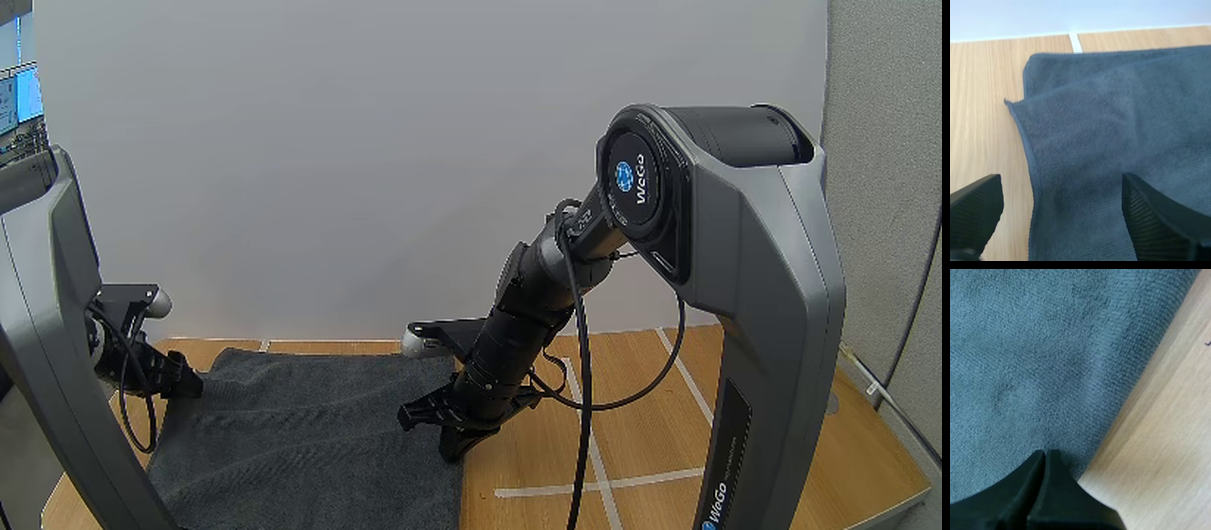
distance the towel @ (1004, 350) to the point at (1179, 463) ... 4.6 inches
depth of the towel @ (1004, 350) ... 4.9 inches
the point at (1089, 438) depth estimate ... 4.3 inches
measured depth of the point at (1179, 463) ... 4.4 inches
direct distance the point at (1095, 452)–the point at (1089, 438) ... 0.5 inches
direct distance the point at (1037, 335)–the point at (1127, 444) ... 3.2 inches
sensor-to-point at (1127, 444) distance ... 4.6 inches
